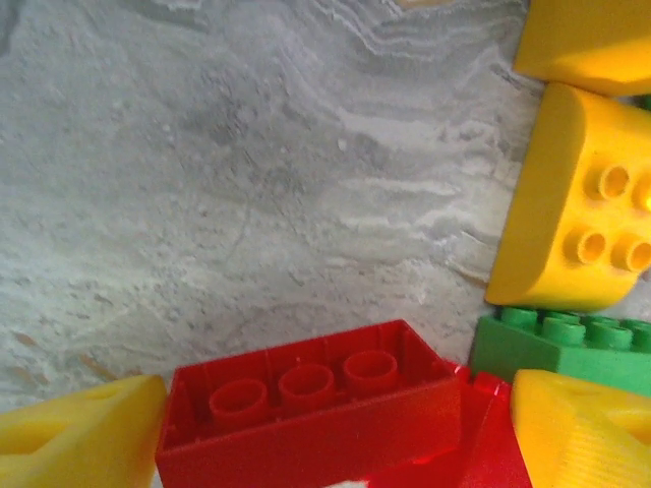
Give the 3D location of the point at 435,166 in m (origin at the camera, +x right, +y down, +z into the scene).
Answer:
(0.028, -0.021, 0.107)

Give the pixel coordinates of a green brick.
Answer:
[559,345]

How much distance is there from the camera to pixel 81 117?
0.278 feet

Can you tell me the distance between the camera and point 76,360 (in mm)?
97

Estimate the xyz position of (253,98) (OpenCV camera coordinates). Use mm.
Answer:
(-18, -34, 92)

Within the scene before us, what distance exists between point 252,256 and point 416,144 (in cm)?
5.1

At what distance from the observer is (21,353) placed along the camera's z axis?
0.093 meters

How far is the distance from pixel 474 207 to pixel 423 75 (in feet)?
0.127

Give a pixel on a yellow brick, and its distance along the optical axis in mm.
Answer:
[575, 202], 97 mm

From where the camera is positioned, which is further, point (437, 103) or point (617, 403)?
point (437, 103)

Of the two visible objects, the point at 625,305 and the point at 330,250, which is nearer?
the point at 330,250

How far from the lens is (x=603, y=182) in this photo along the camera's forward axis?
0.095m

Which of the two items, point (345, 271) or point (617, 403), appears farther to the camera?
point (345, 271)

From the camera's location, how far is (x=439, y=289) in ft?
0.382

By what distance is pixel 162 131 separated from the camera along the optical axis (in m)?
0.089

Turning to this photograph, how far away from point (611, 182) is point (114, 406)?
4.80 inches

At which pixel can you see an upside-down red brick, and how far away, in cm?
(305,408), 8.2 cm

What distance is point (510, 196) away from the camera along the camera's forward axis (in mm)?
115

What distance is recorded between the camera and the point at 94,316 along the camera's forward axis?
9.5 cm

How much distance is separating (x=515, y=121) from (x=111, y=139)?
0.102 m
